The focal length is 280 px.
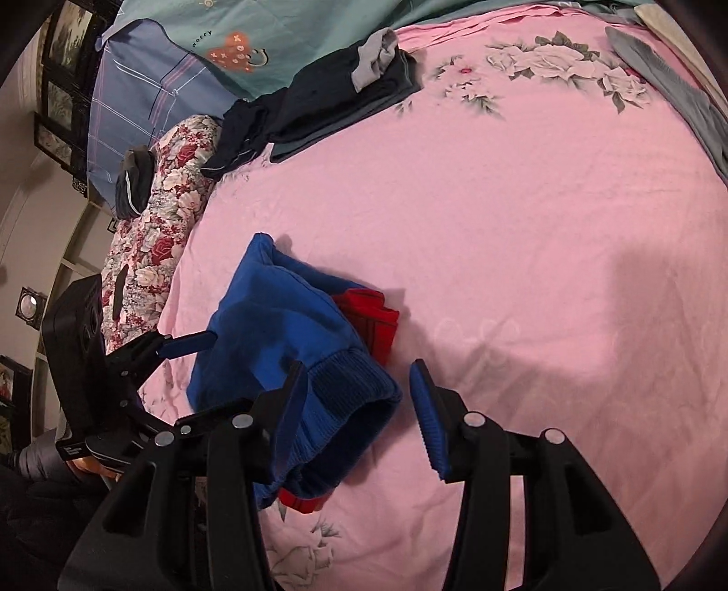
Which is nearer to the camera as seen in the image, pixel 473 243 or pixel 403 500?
pixel 403 500

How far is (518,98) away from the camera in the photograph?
167 mm

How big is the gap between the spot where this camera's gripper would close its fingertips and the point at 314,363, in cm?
3.3

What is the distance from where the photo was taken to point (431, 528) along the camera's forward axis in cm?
11.2

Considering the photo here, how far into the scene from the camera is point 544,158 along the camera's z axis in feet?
0.447

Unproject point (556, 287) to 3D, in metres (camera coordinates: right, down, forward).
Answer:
(0.111, -0.006, 0.130)

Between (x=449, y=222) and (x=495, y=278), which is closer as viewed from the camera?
(x=495, y=278)

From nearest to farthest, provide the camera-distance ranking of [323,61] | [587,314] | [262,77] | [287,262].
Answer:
[587,314]
[287,262]
[323,61]
[262,77]

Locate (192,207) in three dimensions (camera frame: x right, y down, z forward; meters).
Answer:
(-0.438, -0.237, 0.613)

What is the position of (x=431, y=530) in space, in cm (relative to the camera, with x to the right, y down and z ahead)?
(3.9, 12.9, 11.2)

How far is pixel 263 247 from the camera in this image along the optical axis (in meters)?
0.276

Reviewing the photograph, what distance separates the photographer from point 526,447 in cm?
6.7

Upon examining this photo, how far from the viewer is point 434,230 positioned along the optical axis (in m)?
0.194

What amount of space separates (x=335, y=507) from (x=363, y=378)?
0.103 m

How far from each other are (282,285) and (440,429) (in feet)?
0.515

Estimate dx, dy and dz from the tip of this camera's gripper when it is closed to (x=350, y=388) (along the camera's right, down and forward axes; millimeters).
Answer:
(-6, 8, 3)

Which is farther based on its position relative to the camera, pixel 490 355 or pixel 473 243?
pixel 473 243

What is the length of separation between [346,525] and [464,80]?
1.345ft

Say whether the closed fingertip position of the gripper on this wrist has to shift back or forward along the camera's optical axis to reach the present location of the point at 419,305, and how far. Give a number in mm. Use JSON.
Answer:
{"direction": "forward", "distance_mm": 52}

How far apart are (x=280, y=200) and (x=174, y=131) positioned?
61.3 cm

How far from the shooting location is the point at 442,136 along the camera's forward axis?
20.6 centimetres

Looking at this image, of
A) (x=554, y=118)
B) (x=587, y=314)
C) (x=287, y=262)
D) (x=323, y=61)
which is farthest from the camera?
(x=323, y=61)

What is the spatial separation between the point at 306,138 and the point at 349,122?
0.079 meters

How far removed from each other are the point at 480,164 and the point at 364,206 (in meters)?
0.111

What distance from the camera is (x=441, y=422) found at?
7.8 cm

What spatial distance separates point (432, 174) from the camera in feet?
0.683

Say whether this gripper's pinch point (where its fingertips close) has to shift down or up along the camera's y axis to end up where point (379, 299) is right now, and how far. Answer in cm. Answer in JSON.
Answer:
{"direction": "up", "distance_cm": 3.5}
